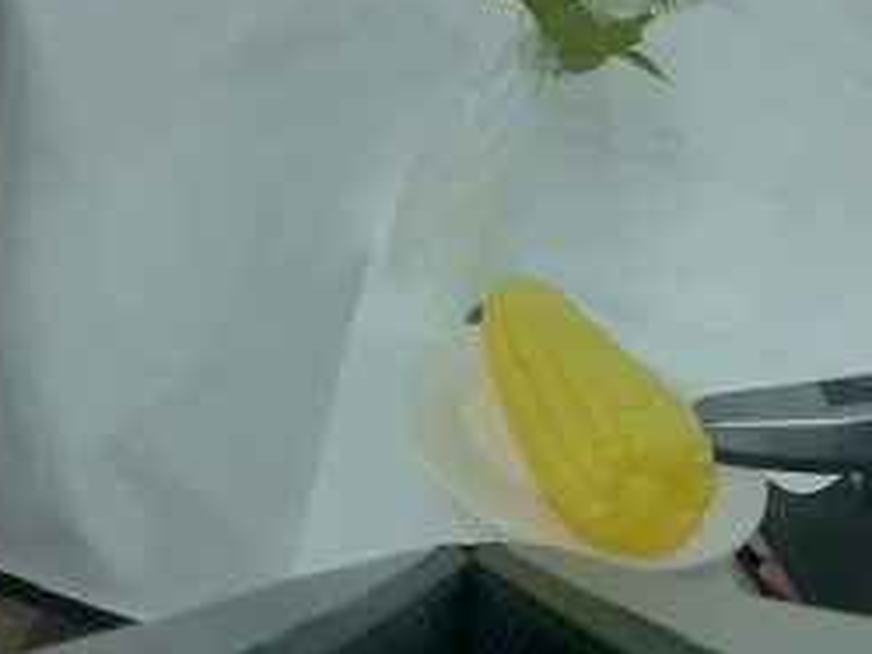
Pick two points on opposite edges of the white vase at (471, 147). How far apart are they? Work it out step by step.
Actual size: about 17.8 cm
Opposite edges: (430, 323), (496, 47)
Apparent size = sqrt((496 - 430)^2 + (323 - 47)^2) = 284 px
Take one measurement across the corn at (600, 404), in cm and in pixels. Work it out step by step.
Actual size: about 4.6 cm
Opposite edges: (533, 472), (642, 363)
Apparent size = sqrt((642 - 533)^2 + (472 - 363)^2) = 154 px
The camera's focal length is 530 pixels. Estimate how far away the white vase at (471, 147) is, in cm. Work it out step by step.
Distance from the camera = focal length * actual size / apparent size = 530 * 17.8 / 284 = 33.2 cm
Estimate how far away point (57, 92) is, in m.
0.42
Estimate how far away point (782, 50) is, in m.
0.45
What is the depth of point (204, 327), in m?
0.52
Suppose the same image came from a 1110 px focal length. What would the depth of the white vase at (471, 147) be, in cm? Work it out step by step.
Distance from the camera = focal length * actual size / apparent size = 1110 * 17.8 / 284 = 69.6 cm
